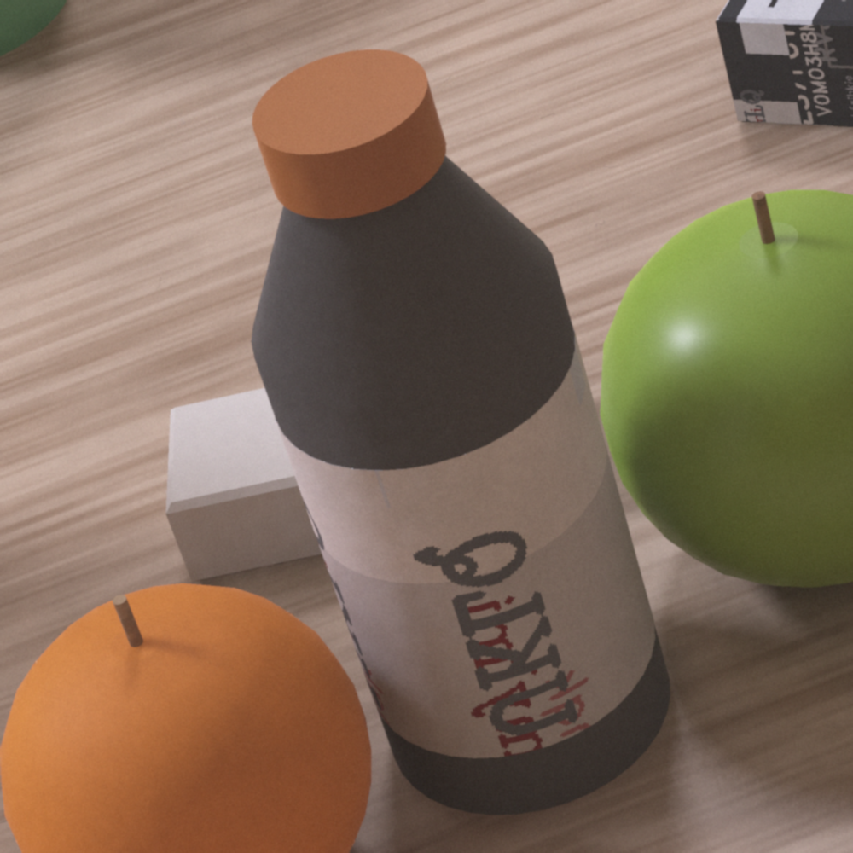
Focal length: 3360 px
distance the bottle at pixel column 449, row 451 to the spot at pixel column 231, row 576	0.137 m
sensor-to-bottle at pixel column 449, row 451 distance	0.566 m
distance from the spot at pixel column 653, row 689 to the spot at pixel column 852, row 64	0.190 m
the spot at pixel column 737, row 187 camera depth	0.757 m
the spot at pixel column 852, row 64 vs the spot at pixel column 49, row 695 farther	the spot at pixel column 852, row 64
